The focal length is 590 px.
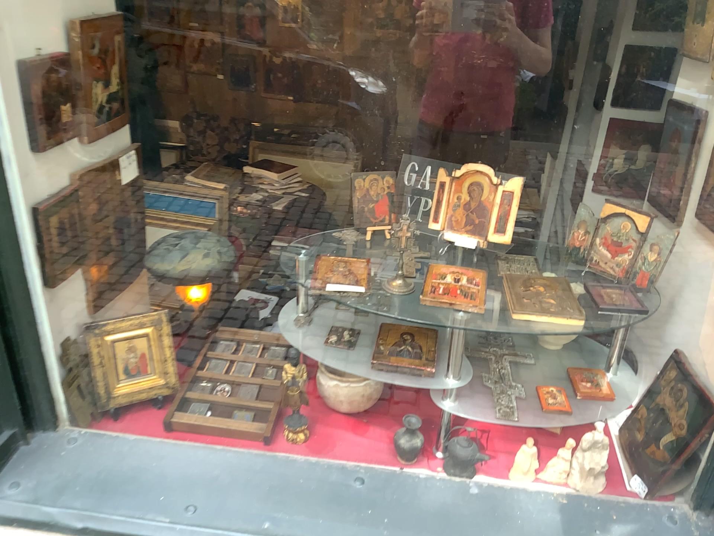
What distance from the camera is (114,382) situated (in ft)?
4.82

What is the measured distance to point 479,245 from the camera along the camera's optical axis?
115 centimetres

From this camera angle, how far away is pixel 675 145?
3.38 feet

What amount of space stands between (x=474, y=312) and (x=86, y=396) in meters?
0.95

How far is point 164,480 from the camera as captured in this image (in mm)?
1291

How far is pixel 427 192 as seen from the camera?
1.08 metres

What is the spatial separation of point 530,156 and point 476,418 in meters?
0.67

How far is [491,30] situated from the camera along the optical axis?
938 mm

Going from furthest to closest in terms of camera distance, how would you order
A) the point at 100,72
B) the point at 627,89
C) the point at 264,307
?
the point at 264,307
the point at 100,72
the point at 627,89

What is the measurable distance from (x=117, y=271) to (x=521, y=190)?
3.53 feet

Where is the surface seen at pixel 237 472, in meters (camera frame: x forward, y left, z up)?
(1.32, 0.25, -0.45)

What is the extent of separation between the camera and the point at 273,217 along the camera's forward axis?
112 cm

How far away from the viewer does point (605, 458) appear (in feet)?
4.43

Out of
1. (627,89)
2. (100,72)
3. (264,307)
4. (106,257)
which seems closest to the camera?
(627,89)

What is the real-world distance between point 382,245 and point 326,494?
56 centimetres

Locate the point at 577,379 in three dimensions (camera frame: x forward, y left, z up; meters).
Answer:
(1.41, -0.54, -0.26)

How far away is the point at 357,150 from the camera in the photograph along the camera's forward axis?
1044 millimetres

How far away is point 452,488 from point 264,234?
688 mm

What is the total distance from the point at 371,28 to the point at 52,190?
779mm

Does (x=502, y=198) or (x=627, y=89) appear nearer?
(x=627, y=89)

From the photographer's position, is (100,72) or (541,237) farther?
(100,72)

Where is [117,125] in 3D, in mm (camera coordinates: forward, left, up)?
(1444, 569, 347)

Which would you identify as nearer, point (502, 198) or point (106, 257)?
point (502, 198)
